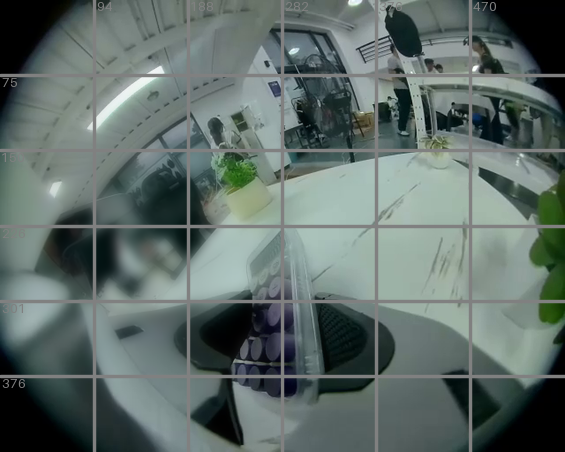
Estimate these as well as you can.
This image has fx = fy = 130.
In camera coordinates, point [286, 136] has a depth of 2971 mm.
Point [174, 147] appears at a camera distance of 2312 mm.
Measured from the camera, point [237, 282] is 190 mm away.
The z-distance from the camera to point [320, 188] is 304 mm.
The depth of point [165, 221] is 657 mm.
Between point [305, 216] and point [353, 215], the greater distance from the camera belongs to point [305, 216].
